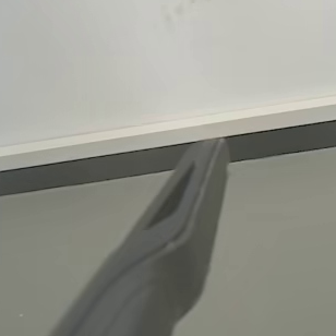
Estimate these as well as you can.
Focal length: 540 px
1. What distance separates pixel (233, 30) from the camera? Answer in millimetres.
532 mm.
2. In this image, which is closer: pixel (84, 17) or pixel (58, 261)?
Pixel (84, 17).
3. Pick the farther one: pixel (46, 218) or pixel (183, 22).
Pixel (46, 218).
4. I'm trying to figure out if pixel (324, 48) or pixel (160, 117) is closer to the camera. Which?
Pixel (324, 48).
